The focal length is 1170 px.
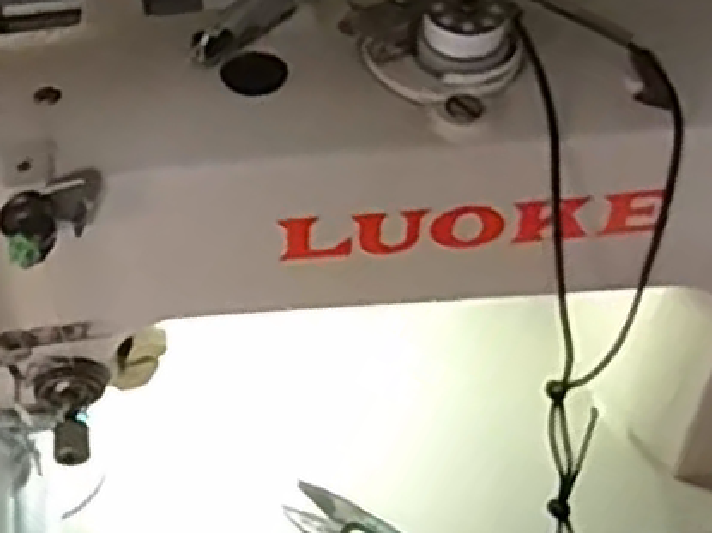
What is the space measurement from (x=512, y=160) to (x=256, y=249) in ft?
0.278

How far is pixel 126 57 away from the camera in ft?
1.210

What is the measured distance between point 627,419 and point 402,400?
102 millimetres

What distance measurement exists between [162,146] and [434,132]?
8.4 cm

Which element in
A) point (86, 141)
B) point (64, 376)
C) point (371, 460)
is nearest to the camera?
point (86, 141)

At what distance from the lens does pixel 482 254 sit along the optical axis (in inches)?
15.22

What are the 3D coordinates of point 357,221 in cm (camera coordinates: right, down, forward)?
(0.0, -1.4, 36.9)

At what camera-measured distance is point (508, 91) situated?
0.370 metres

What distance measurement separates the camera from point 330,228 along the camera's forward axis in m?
0.369

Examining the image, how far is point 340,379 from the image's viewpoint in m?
0.559

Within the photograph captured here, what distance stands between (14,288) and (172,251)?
53 mm

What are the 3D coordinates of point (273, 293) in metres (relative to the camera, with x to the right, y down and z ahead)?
(-0.028, 0.009, 0.389)

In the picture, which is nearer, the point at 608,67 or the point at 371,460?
the point at 608,67

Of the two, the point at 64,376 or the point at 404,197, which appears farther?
the point at 64,376

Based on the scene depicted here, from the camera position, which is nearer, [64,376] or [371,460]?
[64,376]

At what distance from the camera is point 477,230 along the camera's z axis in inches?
14.96

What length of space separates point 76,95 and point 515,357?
0.849ft

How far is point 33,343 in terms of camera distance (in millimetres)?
392

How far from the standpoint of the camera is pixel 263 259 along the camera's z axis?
0.376 metres

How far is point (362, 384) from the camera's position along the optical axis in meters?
0.557

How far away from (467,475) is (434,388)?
42 mm

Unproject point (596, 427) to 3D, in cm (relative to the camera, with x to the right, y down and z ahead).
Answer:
(10.6, 7.1, 52.8)

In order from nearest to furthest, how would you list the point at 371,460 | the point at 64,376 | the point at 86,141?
the point at 86,141, the point at 64,376, the point at 371,460
